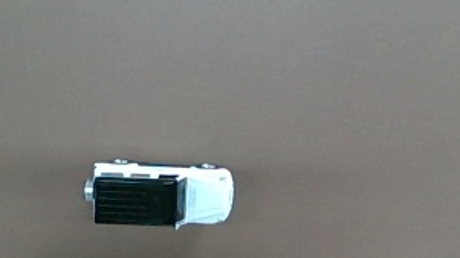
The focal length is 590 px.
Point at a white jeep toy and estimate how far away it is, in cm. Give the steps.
Location: (133, 193)
Opposite edges: (84, 190), (232, 198)
Size in pixels = sqrt((232 - 84)**2 + (198 - 190)**2) = 148 px
True size ~ 12.9 cm
Depth = focal length * true size / size in pixels = 590 * 12.9 / 148 = 51.4 cm
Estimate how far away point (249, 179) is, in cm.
55.4
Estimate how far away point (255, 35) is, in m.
0.521
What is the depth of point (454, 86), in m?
0.536
